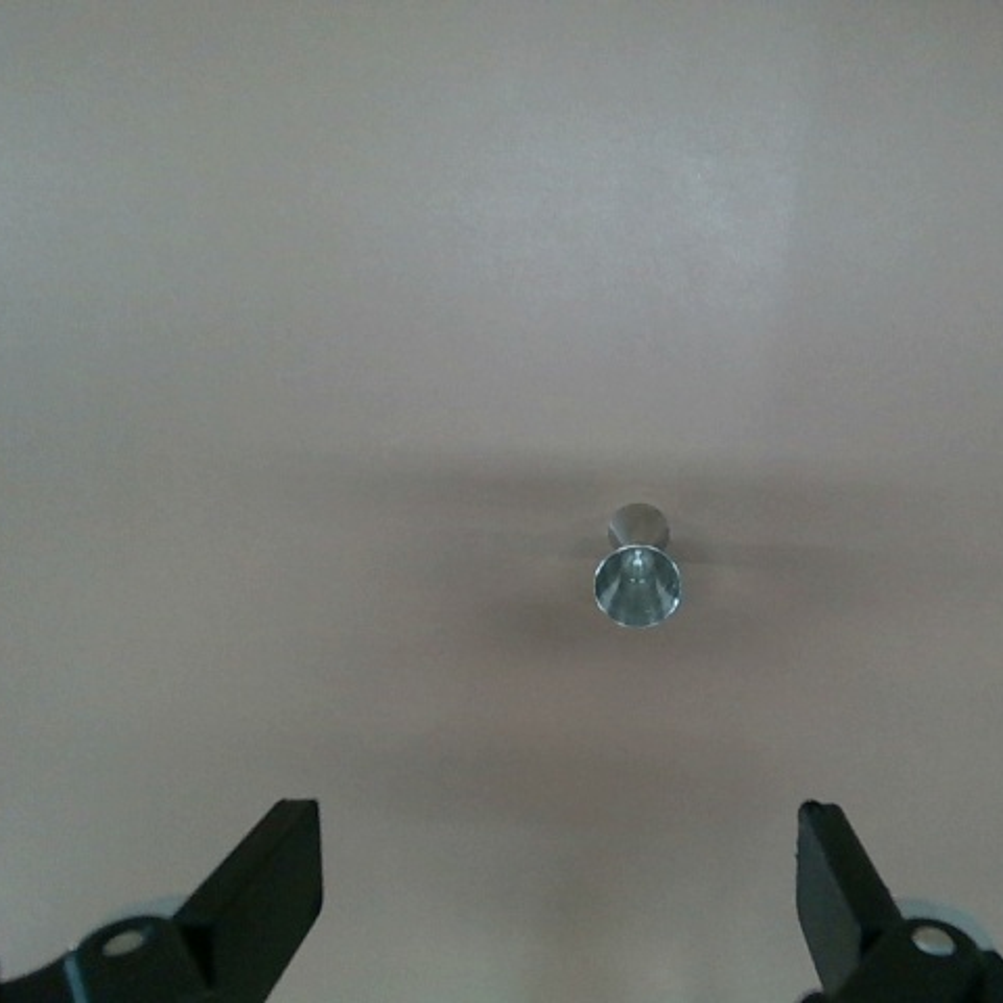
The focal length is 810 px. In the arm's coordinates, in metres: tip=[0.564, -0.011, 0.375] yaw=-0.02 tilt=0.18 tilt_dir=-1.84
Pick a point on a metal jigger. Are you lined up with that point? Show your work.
Metal jigger: at (634, 567)
Going straight down, the gripper lands at: (624, 452)
Offset right in the image ≈ 0.008 m
Offset up in the image ≈ -0.042 m
Image right, in the arm's axes = (cos(yaw), sin(yaw)) = (cos(-0.02), sin(-0.02)) = (1.000, -0.020)
Image up, in the arm's axes = (-sin(yaw), cos(yaw)) = (0.020, 1.000)
Move = offset right × image right + offset up × image up = 0.008 × (1.000, -0.020) + (-0.042) × (0.020, 1.000) = (0.007, -0.042) m
Goal = tip + move = (0.564, -0.011) + (0.007, -0.042) = (0.571, -0.053) m
Distance to move = √(0.007² + (-0.042)²) = 0.043 m
Lined up (within 0.02 m)? 0.043 ≥ 0.02, so no
